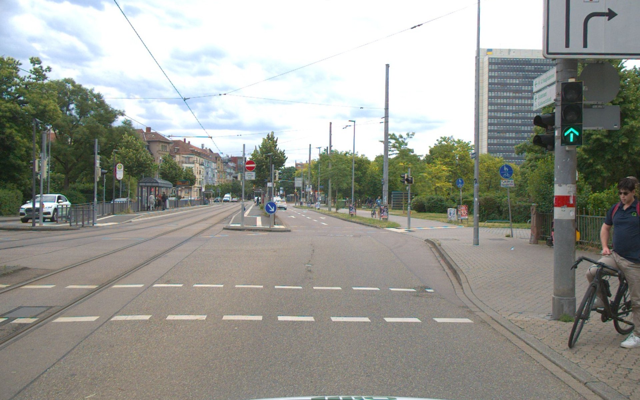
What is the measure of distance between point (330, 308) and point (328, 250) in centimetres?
987

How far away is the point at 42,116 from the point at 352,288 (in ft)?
136

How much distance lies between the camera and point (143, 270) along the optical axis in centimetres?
1146

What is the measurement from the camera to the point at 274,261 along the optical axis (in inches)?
542

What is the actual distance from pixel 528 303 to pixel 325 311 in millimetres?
3298

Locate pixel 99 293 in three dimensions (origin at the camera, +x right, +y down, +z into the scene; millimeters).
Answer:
(-3609, 1484, 8622)

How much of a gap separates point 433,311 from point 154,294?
4.32 m

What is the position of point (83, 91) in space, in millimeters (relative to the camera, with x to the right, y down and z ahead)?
(-27125, -11241, 60440)

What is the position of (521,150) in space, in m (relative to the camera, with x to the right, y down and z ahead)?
(17.24, -3.83, 47.25)

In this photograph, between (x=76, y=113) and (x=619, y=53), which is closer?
(x=619, y=53)

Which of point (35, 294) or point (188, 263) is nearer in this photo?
point (35, 294)

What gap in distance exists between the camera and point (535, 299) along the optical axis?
865 centimetres

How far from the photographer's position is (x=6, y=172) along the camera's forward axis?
42592mm

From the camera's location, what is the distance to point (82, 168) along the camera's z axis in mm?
64387

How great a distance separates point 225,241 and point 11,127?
29.3m

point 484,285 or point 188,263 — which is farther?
point 188,263

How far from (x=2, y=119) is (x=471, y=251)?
38.6 metres

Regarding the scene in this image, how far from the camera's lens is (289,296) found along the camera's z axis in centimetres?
866

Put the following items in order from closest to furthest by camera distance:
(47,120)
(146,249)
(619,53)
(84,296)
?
(619,53) < (84,296) < (146,249) < (47,120)

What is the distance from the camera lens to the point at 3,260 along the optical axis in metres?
12.8

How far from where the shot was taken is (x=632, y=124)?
33725 millimetres

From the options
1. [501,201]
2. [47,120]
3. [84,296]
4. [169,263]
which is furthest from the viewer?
[47,120]

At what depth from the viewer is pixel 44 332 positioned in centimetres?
609
